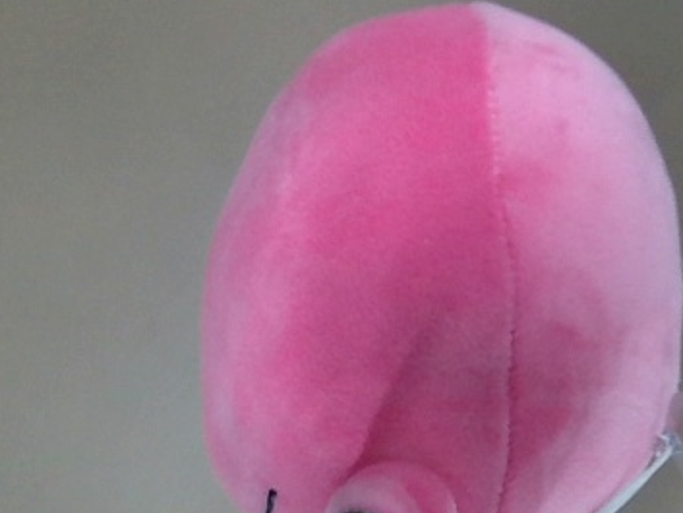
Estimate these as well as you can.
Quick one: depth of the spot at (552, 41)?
About 0.175m.
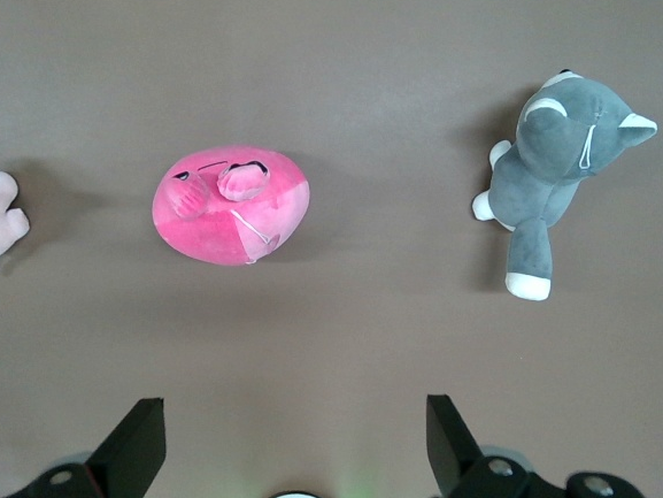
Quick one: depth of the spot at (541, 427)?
About 0.695m.
